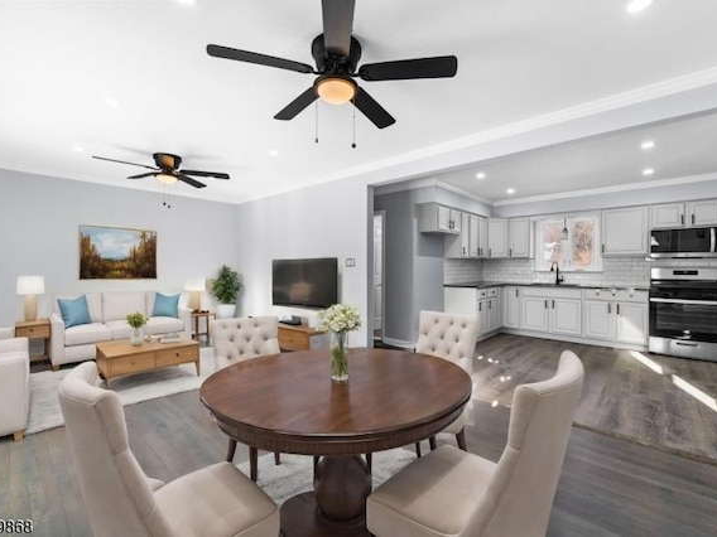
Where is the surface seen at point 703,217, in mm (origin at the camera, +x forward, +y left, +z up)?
(4906, -4932, 729)

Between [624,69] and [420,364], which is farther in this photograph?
[624,69]

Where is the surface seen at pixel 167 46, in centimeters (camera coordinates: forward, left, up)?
(228, 122, 142)

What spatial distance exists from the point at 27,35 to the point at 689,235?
7428mm

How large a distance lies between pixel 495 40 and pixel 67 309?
5.96 meters

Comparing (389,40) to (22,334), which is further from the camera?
(22,334)

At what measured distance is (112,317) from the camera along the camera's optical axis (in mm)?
5549

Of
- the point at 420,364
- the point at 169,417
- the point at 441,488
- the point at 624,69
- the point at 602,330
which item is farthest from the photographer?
the point at 602,330

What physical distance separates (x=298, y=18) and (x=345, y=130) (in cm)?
155

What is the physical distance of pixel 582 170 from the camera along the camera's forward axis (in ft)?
15.6

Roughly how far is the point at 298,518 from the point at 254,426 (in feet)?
2.83

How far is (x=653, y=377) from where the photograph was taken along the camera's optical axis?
4.00 meters

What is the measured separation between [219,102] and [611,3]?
2.80 metres

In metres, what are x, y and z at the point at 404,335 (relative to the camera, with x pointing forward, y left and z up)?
(5.52, -0.73, -1.06)

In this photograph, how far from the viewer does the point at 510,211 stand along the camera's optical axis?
6.87m

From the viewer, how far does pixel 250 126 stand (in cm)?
354

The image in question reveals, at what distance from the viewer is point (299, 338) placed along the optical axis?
4.93 metres

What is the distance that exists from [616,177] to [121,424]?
6.26 m

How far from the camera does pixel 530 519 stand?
42.5 inches

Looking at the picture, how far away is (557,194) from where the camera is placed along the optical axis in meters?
6.24

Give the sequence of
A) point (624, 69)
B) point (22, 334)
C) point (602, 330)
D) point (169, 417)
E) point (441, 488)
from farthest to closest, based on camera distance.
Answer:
point (602, 330) > point (22, 334) > point (169, 417) > point (624, 69) > point (441, 488)

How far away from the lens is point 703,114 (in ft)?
8.18

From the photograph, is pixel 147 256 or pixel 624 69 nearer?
pixel 624 69
